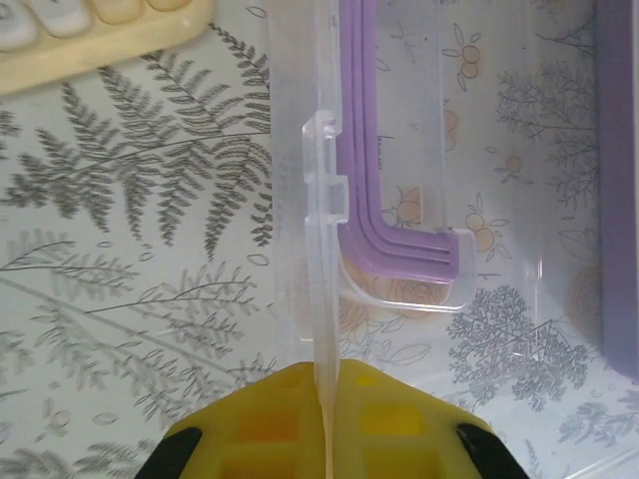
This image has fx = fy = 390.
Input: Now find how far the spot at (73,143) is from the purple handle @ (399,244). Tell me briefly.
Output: 14.1 cm or so.
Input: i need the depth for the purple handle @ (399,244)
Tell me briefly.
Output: Looks like 17.0 cm.
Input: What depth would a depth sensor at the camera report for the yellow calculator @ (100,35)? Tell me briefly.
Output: Roughly 14.0 cm from the viewpoint.
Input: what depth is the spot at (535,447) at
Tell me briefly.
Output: 19.8 cm or so.
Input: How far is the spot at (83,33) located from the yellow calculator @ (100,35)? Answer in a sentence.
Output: It comes to 0.6 cm.
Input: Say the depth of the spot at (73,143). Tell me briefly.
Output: 15.6 cm from the camera.
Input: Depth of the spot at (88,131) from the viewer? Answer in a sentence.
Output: It's about 15.7 cm away.
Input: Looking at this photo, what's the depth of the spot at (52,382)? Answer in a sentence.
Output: I'd estimate 15.4 cm.
